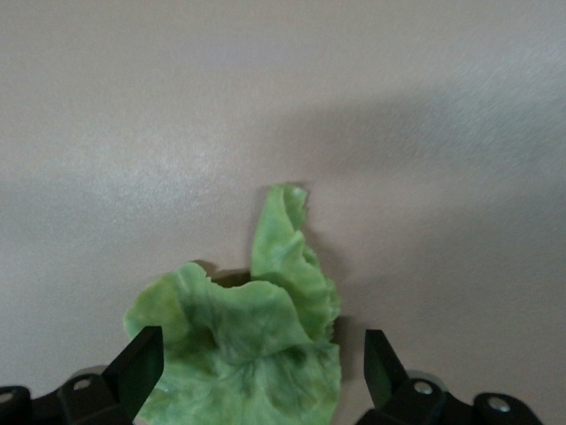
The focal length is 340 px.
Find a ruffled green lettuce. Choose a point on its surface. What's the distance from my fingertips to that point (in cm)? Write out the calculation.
Where the fingertips would meet: at (264, 346), depth ≈ 16.4 cm
Ruffled green lettuce: at (266, 310), depth ≈ 13.7 cm
Ahead = object depth − fingertip depth = 13.7 − 16.4 = -2.7 cm
Right of the fingertips ≈ 0.3 cm
Down from the fingertips ≈ -2.5 cm
Straight-line distance = √(ahead² + right² + down²) = √((-2.7)² + 0.3² + (-2.5)²) = 3.7 cm
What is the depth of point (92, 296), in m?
0.16
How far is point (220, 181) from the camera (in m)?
0.15
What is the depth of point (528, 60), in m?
0.13
